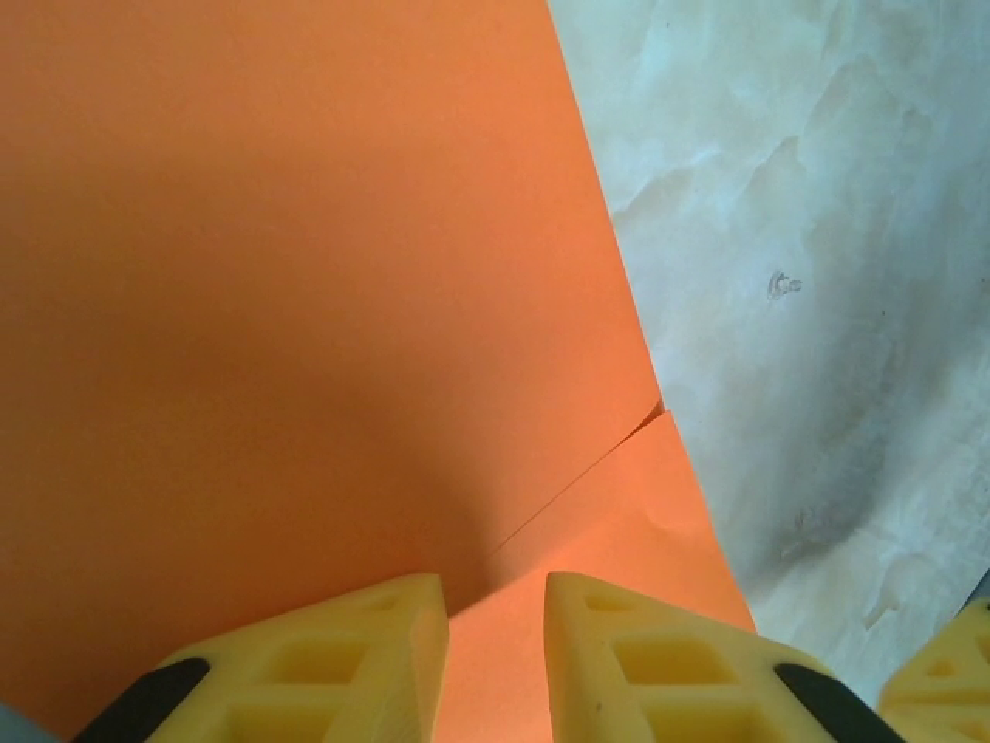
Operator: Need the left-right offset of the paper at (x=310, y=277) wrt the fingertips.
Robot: Left 21mm
